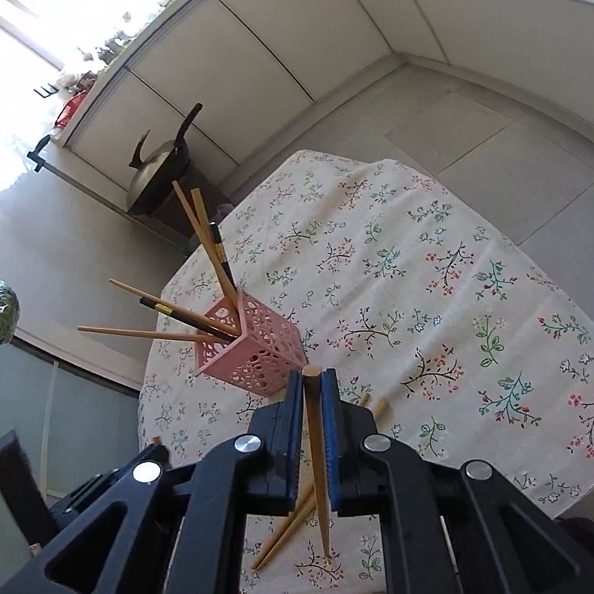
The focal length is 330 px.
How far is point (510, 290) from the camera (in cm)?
25.4
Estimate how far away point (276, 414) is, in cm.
9.5
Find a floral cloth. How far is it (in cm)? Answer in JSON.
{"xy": [401, 291], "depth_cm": 32.8}
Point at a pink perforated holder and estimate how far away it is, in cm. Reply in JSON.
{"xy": [258, 363], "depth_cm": 32.3}
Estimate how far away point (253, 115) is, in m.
1.10
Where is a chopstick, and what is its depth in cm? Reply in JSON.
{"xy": [305, 506], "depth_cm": 27.7}
